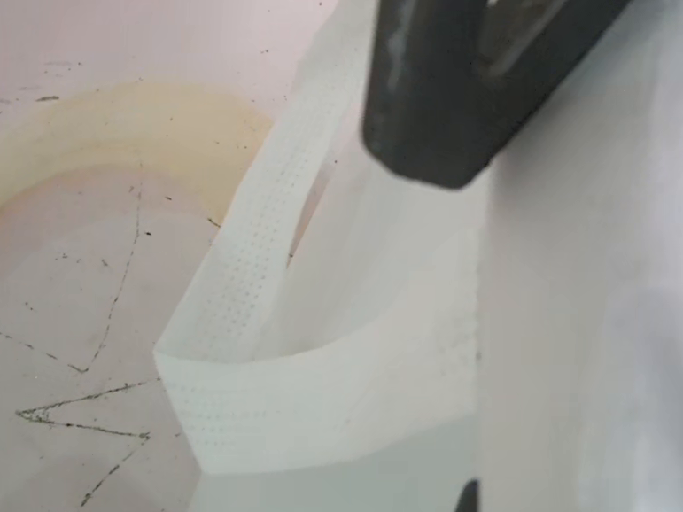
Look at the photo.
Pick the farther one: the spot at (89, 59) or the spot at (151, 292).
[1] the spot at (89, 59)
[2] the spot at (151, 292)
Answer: [1]
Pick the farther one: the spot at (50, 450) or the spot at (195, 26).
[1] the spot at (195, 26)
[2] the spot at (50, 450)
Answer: [1]
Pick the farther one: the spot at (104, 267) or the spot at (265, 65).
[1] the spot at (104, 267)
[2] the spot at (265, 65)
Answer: [2]
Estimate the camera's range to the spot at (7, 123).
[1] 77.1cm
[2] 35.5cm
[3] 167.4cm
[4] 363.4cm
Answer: [2]
